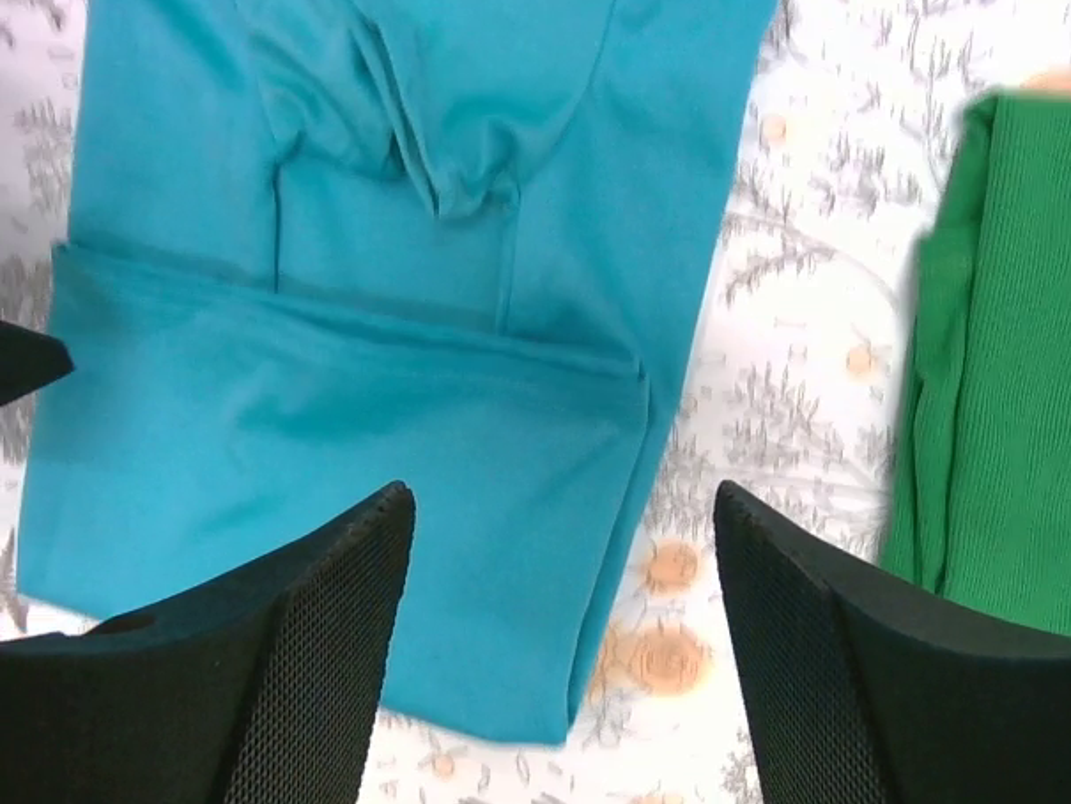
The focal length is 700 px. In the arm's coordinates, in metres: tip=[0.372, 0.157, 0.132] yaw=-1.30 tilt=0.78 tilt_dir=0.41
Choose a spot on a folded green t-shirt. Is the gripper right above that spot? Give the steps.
Folded green t-shirt: at (1027, 365)
Where the gripper would land: (605, 429)
Error right in the picture: about 0.140 m
Error up in the picture: about 0.026 m
Picture right, in the arm's axes = (cos(yaw), sin(yaw)) = (cos(-1.30), sin(-1.30)) = (0.267, -0.964)
Picture up, in the arm's axes = (-sin(yaw), cos(yaw)) = (0.964, 0.267)
Move = error right * picture right + error up * picture up = 0.140 * (0.267, -0.964) + 0.026 * (0.964, 0.267) = (0.062, -0.128) m
Target = tip + move = (0.372, 0.157) + (0.062, -0.128) = (0.434, 0.029) m
Distance to move = sqrt(0.062^2 + (-0.128)^2) = 0.142 m
Lined up (within 0.02 m)? 0.142 >= 0.02, so no
